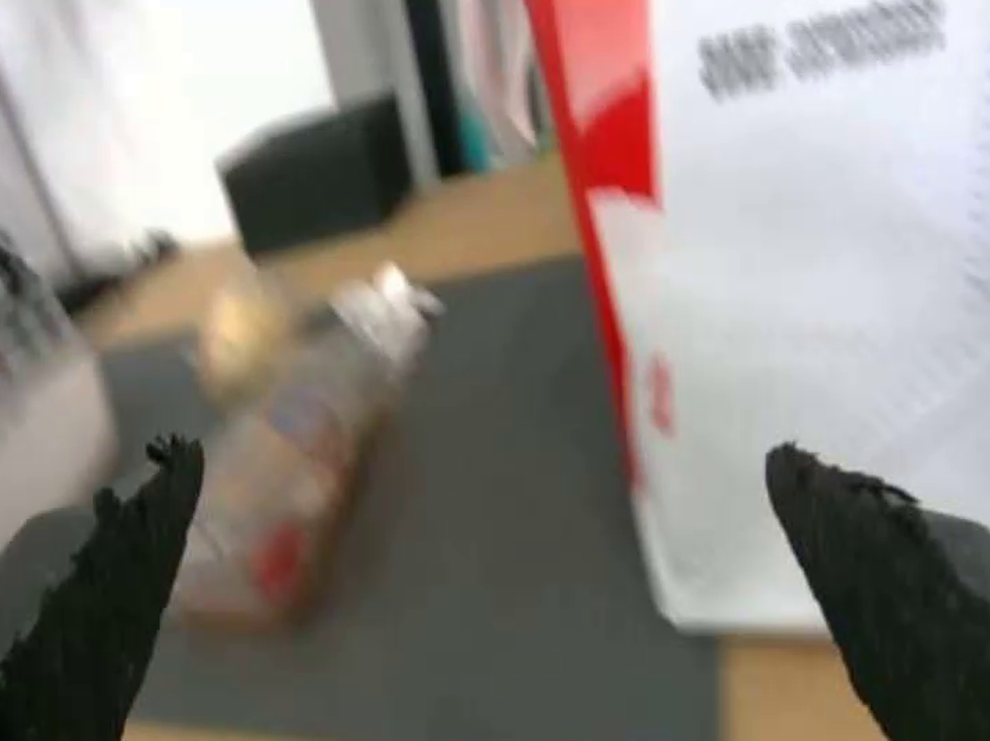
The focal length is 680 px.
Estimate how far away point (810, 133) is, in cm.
19.1
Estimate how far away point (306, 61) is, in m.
0.865
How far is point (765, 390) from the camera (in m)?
0.227
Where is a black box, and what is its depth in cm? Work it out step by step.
Location: (317, 176)
Edges: (231, 202), (406, 152)
Size in pixels = √((406 - 231)² + (202 - 152)²) = 182 px
Actual size ≈ 22.2 cm
Distance from the camera = focal length × actual size / size in pixels = 680 × 22.2 / 182 = 82.9 cm
